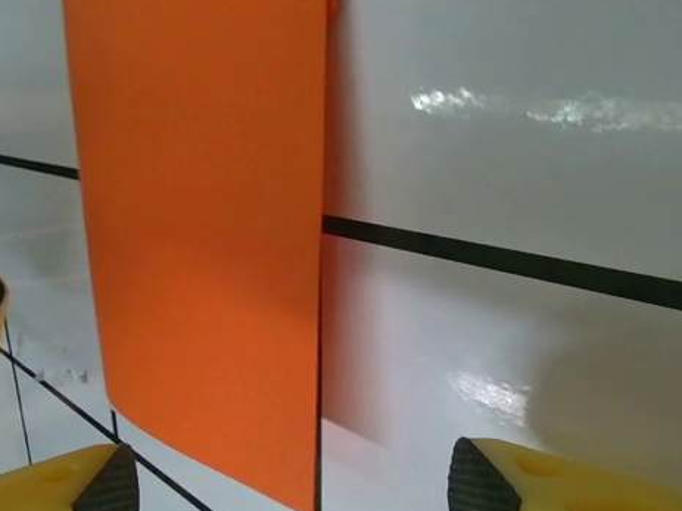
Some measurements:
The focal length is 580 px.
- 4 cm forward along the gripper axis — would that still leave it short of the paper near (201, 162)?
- Yes.
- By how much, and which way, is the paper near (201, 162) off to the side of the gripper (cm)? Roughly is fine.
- Left: 2 cm.
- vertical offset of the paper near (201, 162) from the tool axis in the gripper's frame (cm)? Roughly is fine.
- Up: 3 cm.
